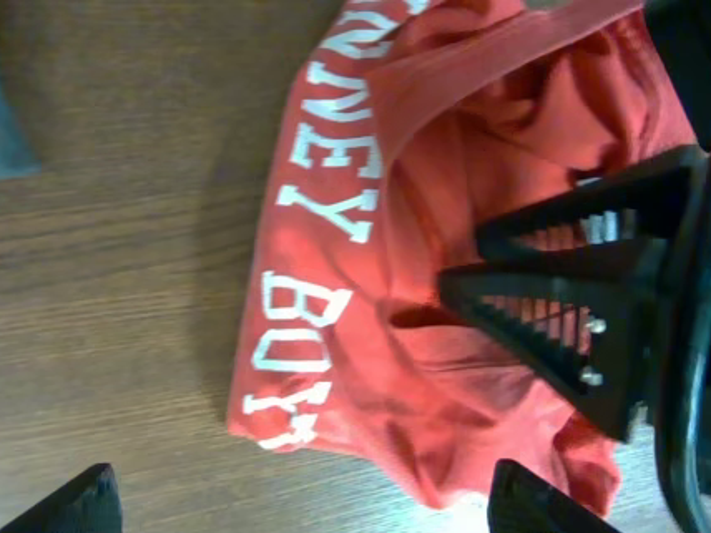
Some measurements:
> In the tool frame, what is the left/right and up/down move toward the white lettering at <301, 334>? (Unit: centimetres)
0.2 to the left / 3.3 down
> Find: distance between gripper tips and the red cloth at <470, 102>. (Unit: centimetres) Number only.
17.9
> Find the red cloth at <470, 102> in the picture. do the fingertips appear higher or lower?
Lower
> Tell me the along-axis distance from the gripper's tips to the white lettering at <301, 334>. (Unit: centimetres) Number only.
11.4
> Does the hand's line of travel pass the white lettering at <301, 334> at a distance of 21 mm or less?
Nope
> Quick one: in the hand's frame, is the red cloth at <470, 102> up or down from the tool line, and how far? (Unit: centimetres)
4.8 up
